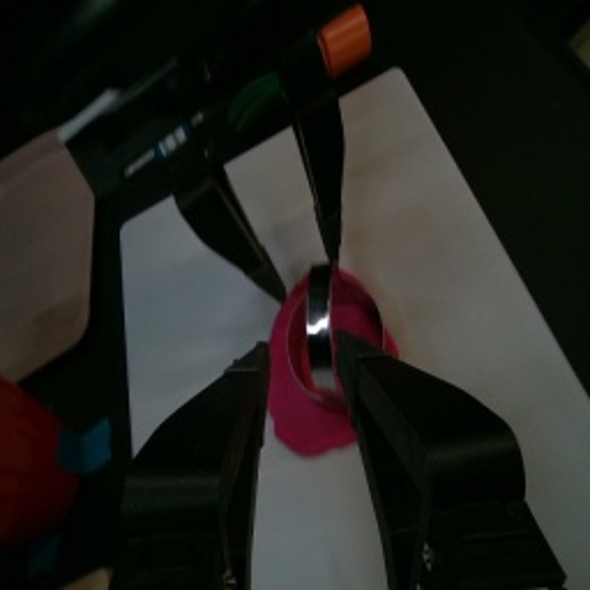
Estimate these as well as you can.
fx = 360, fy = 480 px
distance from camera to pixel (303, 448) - 21.9 cm
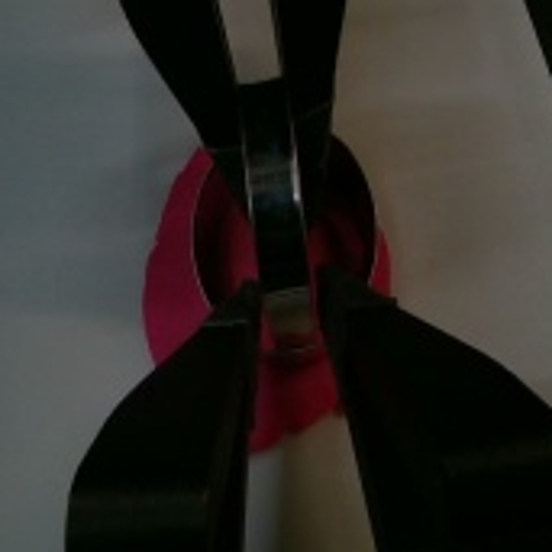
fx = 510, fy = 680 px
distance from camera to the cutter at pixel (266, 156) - 12.3 cm
